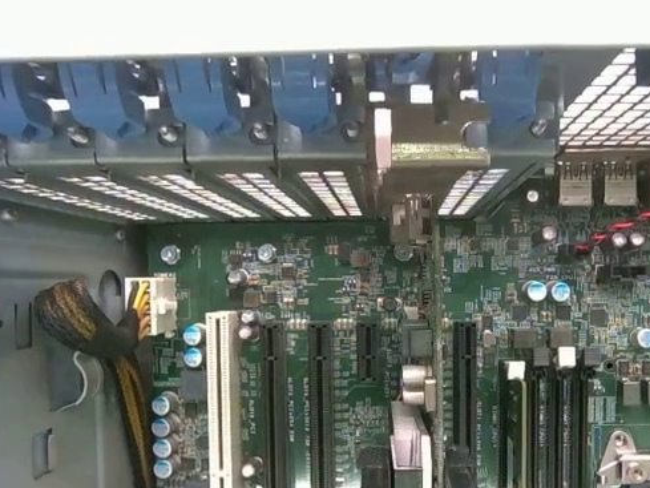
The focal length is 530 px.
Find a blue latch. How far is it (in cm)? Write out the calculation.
Pixel: (299, 92)
Opposite edges: (271, 98), (332, 89)
Span in pixels = √((332 − 271)² + (98 − 89)²) = 62 px
Physical span ≈ 1.2 cm
Depth = focal length × physical span ÷ span in pixels = 530 × 1.2 ÷ 62 = 10.3 cm
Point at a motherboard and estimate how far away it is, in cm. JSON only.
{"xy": [606, 297], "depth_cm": 22.3}
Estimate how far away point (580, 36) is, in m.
0.073
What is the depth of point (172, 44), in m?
0.073
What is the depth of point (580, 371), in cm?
21.3
